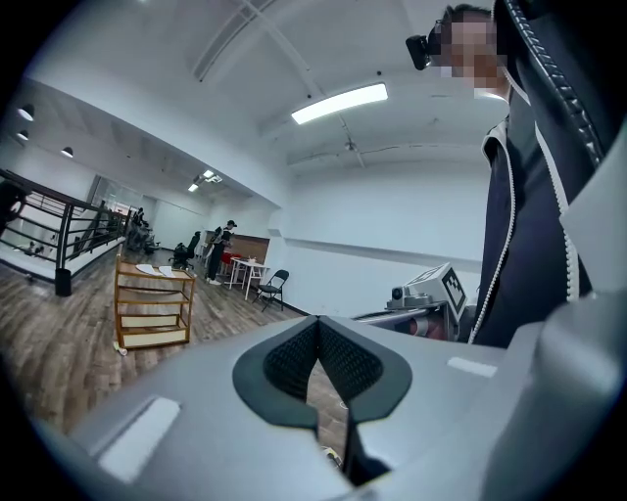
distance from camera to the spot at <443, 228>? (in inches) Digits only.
69.3
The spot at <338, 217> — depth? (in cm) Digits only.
266.4
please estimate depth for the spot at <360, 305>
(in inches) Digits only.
88.7
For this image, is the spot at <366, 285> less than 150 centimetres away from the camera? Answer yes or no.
no
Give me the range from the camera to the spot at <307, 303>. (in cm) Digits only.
271.6
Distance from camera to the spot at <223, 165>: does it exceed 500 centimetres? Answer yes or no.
no
